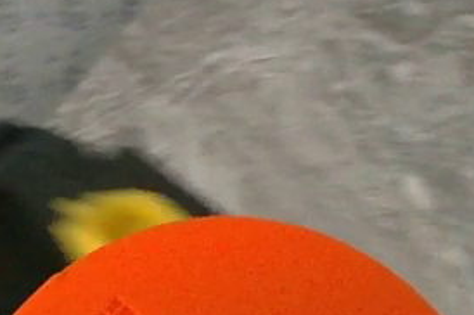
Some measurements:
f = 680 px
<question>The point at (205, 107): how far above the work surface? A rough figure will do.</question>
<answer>Its height is 0 mm.</answer>
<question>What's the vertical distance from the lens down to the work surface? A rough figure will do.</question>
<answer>It's 410 mm up.</answer>
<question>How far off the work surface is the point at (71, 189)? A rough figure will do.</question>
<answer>It's 321 mm up.</answer>
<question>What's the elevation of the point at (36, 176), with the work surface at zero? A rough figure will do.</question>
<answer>It's 324 mm up.</answer>
